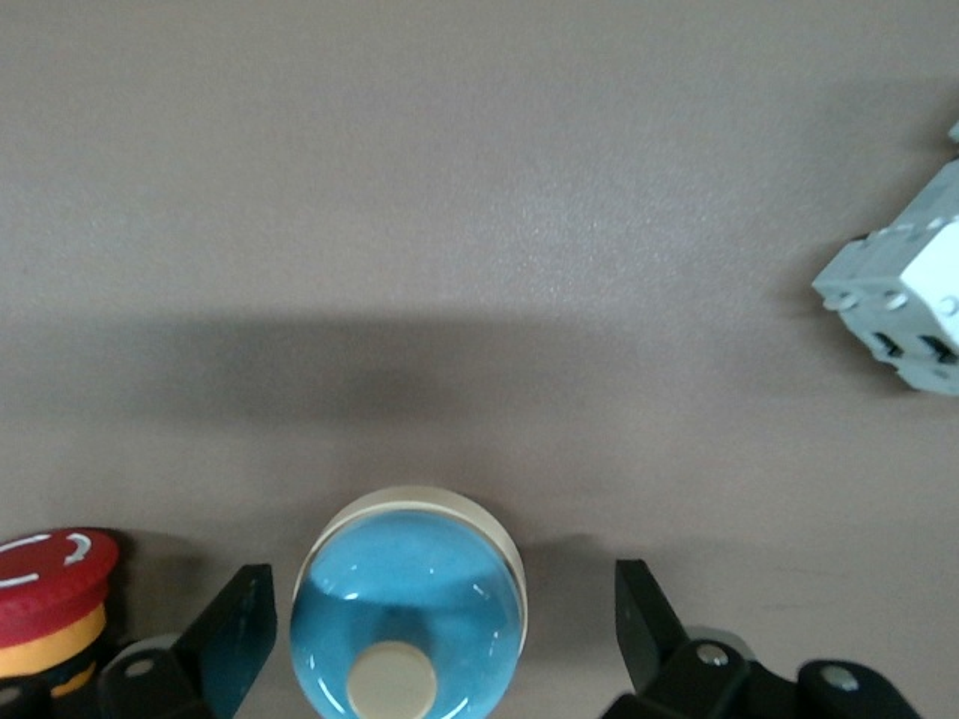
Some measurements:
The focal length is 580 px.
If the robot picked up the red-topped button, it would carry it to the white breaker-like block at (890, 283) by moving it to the right in the frame.
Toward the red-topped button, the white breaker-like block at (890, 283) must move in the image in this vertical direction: down.
